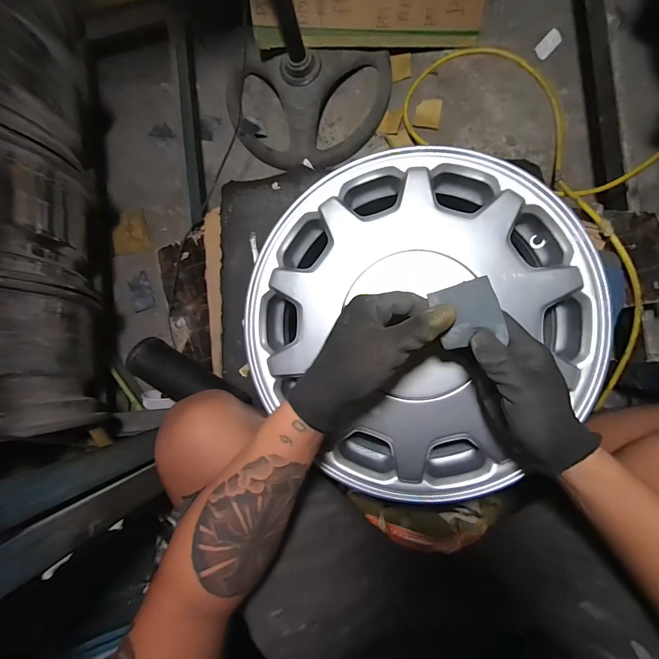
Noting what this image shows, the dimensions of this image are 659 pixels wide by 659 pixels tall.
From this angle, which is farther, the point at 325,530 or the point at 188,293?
the point at 188,293

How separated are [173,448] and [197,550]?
0.106 metres

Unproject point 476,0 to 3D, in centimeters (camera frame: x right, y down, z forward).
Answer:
(32.7, -73.1, 76.0)

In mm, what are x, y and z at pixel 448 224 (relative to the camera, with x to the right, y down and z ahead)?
(142, -126, 409)

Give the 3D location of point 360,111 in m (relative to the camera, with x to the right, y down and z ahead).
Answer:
(0.076, -0.539, 0.846)

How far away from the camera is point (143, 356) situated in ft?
2.066

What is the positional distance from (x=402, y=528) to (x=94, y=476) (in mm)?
435

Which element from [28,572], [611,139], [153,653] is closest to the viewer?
[153,653]

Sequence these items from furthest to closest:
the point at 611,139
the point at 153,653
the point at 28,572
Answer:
the point at 611,139
the point at 28,572
the point at 153,653

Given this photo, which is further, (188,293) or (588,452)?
(188,293)

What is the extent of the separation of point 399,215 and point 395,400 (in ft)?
0.738

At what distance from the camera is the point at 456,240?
0.407 m

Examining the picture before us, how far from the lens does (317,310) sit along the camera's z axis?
43.1cm

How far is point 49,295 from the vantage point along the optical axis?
58.4cm

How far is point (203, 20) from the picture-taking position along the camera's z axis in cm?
82.0

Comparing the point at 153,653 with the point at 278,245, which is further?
the point at 278,245

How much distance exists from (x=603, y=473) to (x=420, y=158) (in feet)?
1.217

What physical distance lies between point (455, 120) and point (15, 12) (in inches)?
33.85

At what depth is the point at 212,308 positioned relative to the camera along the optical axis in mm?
672

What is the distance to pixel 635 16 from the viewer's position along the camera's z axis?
0.746 meters

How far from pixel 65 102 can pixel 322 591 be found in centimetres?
92.1

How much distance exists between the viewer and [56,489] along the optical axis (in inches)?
14.68

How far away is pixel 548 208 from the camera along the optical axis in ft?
1.301
